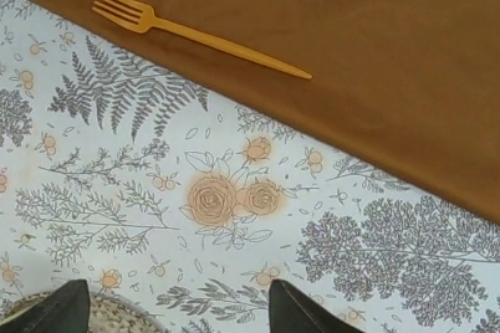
Prompt: How far to go forward till I'm level with the slim orange fork at pixel (136, 15)?
(1) 117 cm
(2) 15 cm
(3) 30 cm
(4) 59 cm
Response: 3

Prompt: How far to go forward till I'm level with the cloth at pixel (409, 30)?
(1) 71 cm
(2) 42 cm
(3) 25 cm
(4) 120 cm
Response: 3

Prompt: Does the cloth at pixel (409, 30) appear on the left or right relative to the tool tip?
(1) right
(2) left
Response: 1

